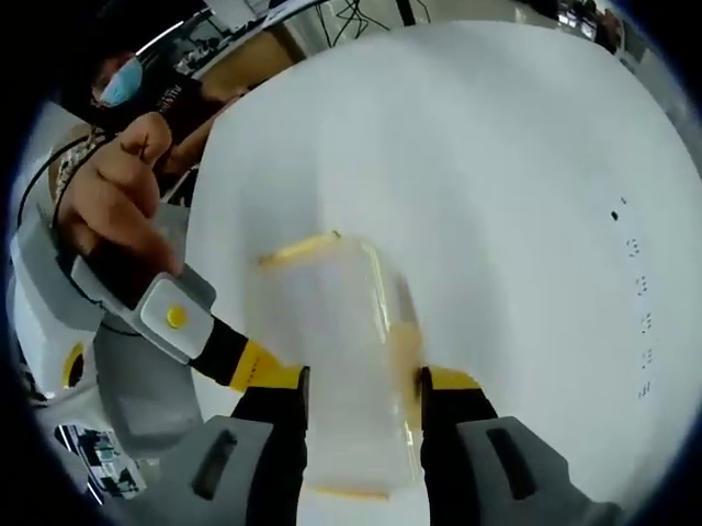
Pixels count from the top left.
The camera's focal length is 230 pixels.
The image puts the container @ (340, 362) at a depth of 19 centimetres.
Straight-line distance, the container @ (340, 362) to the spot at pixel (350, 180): 18 centimetres.
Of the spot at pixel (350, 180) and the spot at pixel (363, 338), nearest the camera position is the spot at pixel (363, 338).
